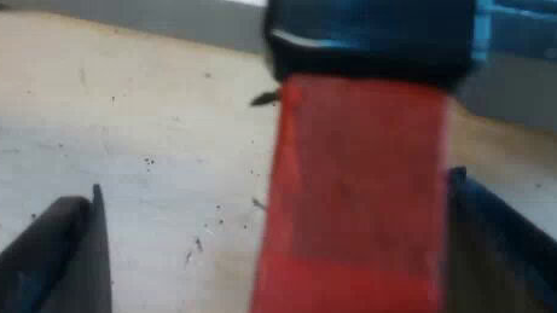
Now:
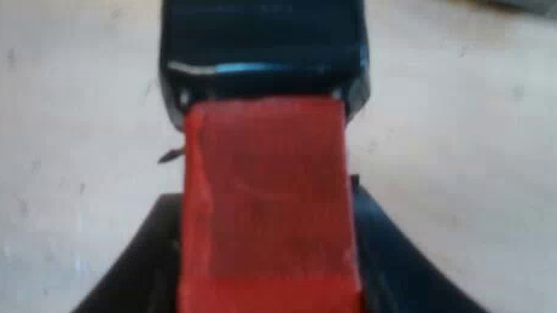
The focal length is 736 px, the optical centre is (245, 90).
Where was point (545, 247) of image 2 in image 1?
out of view
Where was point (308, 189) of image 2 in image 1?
moved
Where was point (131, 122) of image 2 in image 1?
[171, 293]
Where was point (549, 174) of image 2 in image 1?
out of view
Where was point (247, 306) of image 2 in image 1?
moved
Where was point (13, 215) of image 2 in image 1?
out of view
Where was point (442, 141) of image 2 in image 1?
out of view
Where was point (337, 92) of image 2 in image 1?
on the gripper
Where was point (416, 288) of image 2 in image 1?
on the gripper
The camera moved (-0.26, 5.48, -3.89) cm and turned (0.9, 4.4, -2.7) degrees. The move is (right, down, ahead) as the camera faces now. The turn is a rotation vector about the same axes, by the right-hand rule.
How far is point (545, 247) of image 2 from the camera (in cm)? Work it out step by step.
Same point in image 1: out of view, so can't triangulate
Depth ≈ 25.7 cm
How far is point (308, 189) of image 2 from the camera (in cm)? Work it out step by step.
Same point in image 1: it moved, so can't triangulate
Depth ≈ 8.7 cm
